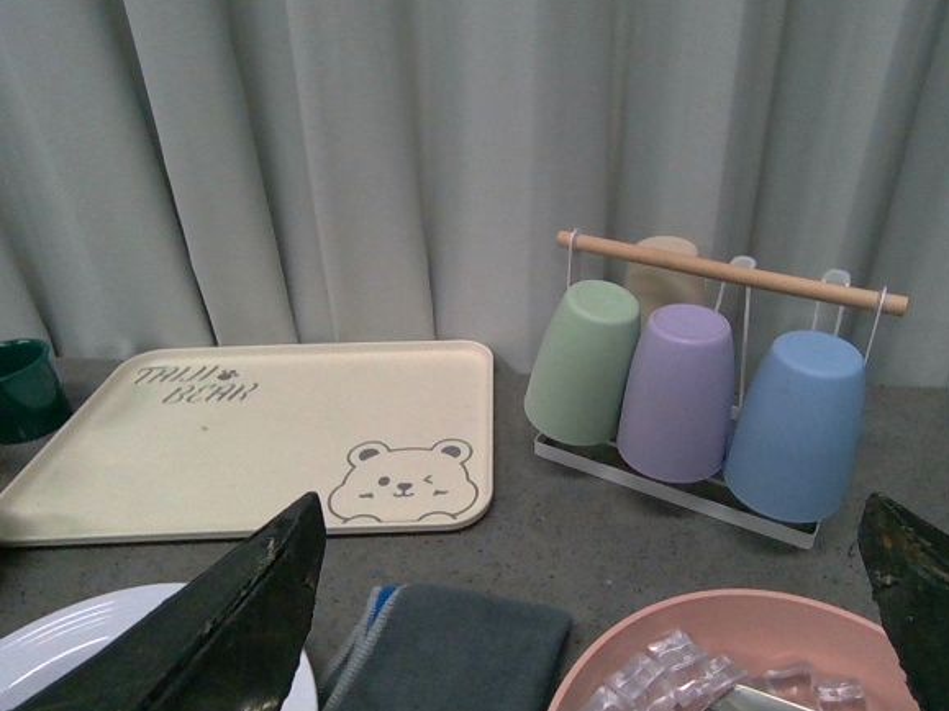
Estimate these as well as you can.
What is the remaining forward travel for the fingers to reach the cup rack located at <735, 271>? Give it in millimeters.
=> 363 mm.
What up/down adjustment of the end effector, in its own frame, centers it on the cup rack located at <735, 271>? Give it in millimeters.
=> Down: 107 mm.
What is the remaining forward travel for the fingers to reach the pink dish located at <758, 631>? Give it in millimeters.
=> 136 mm.
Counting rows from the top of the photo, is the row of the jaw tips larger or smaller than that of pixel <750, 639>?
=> Smaller.
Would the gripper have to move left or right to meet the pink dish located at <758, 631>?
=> Right.
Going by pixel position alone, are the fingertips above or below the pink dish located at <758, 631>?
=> Above.
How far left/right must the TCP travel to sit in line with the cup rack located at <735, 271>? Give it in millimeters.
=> Right: 141 mm.
